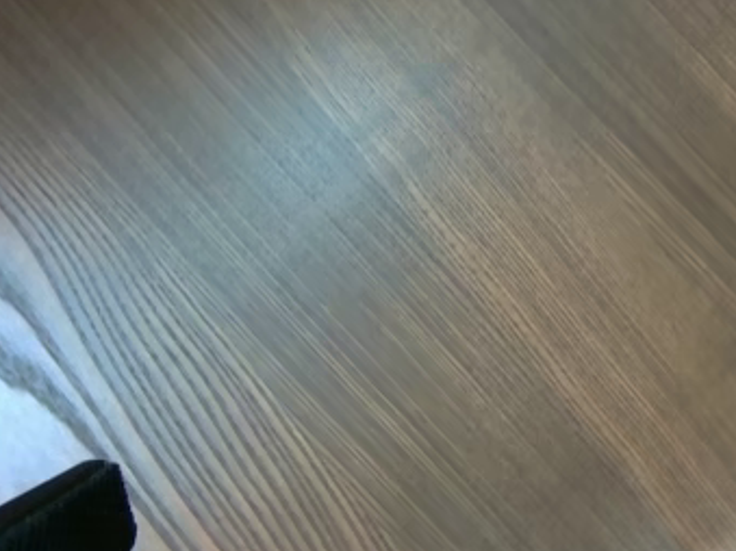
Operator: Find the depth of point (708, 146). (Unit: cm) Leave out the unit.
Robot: 38.4
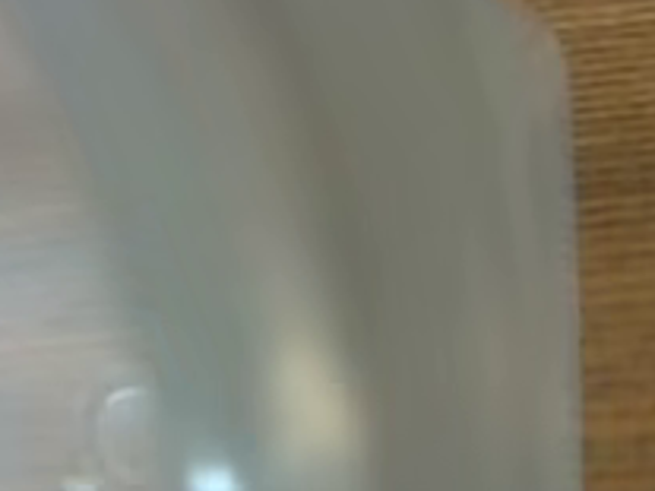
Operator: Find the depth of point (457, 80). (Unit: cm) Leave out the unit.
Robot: 18.8
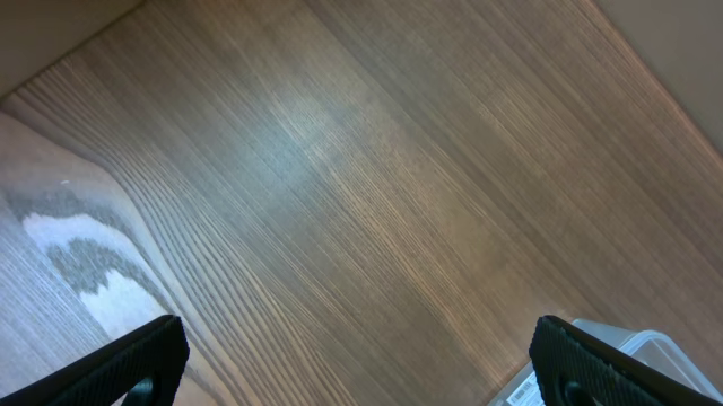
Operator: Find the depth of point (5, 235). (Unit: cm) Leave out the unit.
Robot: 36.5
